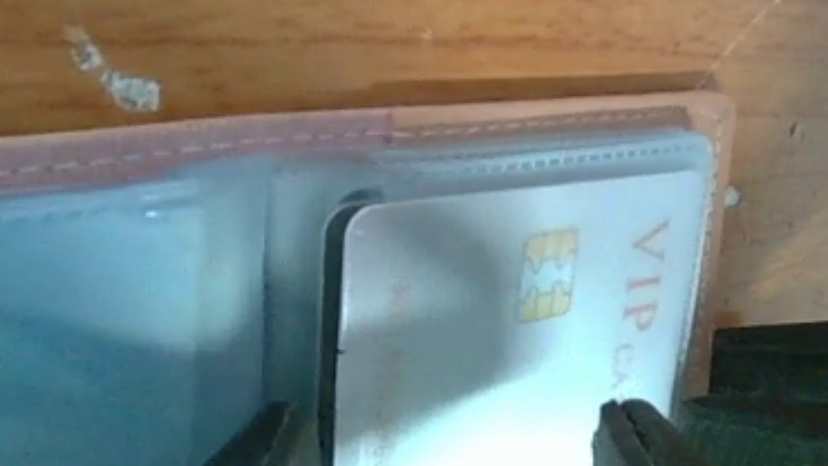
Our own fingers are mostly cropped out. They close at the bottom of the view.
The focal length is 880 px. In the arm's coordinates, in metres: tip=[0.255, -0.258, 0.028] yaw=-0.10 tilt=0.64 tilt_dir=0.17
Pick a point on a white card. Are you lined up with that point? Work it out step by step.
White card: pixel (502, 312)
Where the gripper would land if it went straight down: (423, 429)
Error right in the image ≈ 0.011 m
Error up in the image ≈ 0.012 m
Image right, in the arm's axes = (cos(yaw), sin(yaw)) = (cos(-0.10), sin(-0.10)) = (0.995, -0.100)
Image up, in the arm's axes = (-sin(yaw), cos(yaw)) = (0.100, 0.995)
Move = error right * image right + error up * image up = 0.011 * (0.995, -0.100) + 0.012 * (0.100, 0.995) = (0.012, 0.011) m
New position = tip + move = (0.255, -0.258) + (0.012, 0.011) = (0.267, -0.247) m
Length of the move = sqrt(0.012^2 + 0.011^2) = 0.016 m
Lined up (within 0.02 m)? 0.016 < 0.02, so yes
